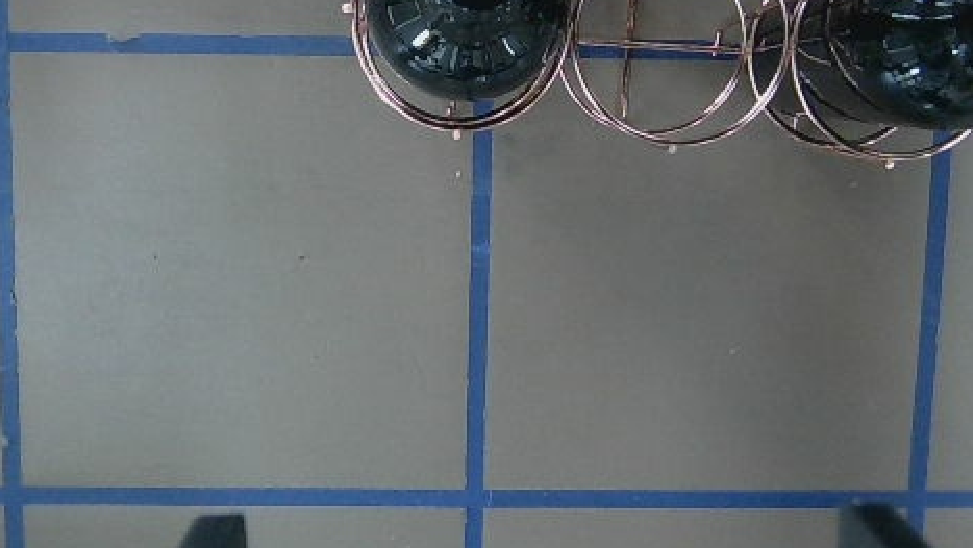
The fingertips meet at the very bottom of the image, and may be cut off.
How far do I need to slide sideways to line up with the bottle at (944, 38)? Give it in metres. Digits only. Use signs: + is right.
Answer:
0.144
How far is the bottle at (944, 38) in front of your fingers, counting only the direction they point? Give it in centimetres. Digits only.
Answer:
16.1
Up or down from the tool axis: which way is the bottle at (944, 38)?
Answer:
up
